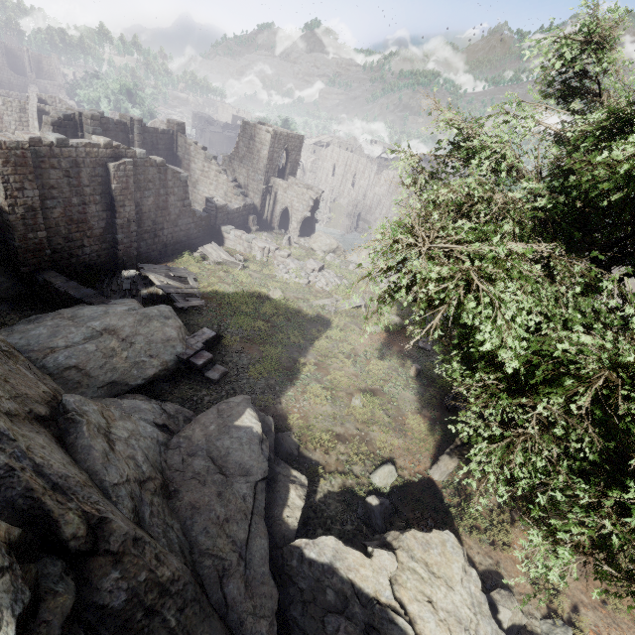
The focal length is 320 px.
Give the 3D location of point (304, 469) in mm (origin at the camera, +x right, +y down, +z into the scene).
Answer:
(-463, 5265, 10977)

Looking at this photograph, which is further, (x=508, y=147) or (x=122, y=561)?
(x=508, y=147)

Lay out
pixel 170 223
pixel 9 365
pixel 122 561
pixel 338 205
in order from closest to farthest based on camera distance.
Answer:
pixel 122 561 → pixel 9 365 → pixel 170 223 → pixel 338 205

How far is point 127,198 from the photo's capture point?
18.8m

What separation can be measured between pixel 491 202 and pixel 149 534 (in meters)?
9.11

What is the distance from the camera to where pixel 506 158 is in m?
6.23

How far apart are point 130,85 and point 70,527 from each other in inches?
3948

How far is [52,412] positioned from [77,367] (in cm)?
472

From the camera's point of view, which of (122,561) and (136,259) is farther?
(136,259)

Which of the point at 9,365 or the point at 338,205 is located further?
the point at 338,205

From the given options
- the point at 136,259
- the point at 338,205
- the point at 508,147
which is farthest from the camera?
the point at 338,205

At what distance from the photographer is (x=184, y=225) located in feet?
80.3

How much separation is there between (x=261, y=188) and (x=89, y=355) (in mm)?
27882

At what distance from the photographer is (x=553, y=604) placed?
8836 mm

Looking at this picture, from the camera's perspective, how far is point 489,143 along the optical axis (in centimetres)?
644

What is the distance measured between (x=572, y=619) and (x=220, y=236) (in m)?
29.2

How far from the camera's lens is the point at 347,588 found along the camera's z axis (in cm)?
688

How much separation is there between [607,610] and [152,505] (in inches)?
498

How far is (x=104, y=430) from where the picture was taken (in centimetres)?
786

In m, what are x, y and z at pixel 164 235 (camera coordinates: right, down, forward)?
(-11.14, -5.95, 23.08)

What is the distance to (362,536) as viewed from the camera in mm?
9461

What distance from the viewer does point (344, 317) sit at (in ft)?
67.9

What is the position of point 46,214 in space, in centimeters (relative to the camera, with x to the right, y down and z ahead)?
(-1342, -508, 1570)
